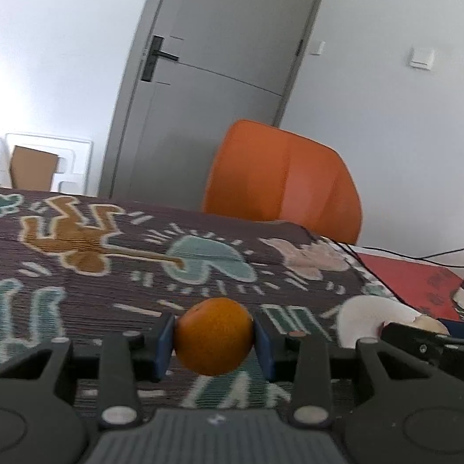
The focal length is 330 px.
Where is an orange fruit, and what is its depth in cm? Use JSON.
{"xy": [213, 336], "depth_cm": 12.2}
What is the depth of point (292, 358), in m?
0.097
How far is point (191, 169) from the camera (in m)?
1.722
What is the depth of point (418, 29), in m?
0.857
